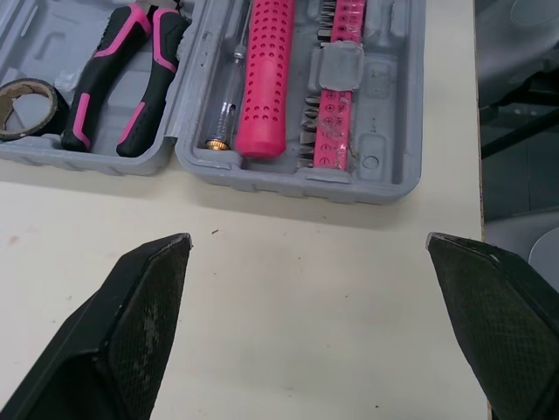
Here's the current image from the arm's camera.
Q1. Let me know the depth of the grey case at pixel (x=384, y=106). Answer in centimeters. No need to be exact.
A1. 19 centimeters, roughly.

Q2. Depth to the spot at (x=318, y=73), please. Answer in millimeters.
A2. Around 187 millimeters.

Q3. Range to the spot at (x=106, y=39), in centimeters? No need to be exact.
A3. Roughly 20 centimeters from the viewpoint.

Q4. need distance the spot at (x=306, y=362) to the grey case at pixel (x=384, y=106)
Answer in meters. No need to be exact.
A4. Approximately 0.14 meters.

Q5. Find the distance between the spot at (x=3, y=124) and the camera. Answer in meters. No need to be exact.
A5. It's roughly 0.20 meters from the lens.

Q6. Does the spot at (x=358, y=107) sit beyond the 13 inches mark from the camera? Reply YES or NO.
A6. NO.

